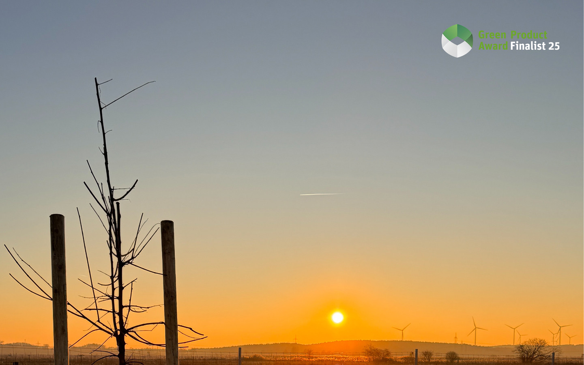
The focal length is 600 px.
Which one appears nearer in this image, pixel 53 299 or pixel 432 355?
pixel 53 299

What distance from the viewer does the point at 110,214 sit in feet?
15.4

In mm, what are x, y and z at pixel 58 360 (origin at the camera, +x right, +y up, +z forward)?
(-1816, -1385, 4652)

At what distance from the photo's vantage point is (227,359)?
163ft

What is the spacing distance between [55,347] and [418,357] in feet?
193

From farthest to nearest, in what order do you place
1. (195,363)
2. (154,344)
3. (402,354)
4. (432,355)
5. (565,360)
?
(402,354) > (432,355) > (565,360) > (195,363) > (154,344)

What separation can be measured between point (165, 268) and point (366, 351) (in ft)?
212

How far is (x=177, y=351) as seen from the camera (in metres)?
4.73

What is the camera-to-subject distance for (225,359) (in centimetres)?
5066

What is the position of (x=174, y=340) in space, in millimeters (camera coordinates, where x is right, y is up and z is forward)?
(-909, -1224, 4652)

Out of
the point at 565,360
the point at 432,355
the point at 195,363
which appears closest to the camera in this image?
the point at 195,363

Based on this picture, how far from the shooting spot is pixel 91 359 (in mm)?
44156

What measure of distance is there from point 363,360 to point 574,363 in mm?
15395

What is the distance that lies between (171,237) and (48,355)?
66.6 m

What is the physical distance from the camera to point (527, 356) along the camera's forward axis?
47.9 metres

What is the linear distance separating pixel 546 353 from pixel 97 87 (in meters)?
51.7

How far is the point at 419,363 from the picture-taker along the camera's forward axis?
45.6m

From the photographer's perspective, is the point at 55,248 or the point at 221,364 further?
the point at 221,364

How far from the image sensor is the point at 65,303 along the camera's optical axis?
15.3 feet

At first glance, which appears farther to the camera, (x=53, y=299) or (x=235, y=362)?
(x=235, y=362)

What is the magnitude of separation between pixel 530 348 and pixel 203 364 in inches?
1053

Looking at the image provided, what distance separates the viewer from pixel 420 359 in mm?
51500

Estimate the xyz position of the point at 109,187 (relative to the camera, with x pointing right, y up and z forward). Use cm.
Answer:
(-143, -4, 471)
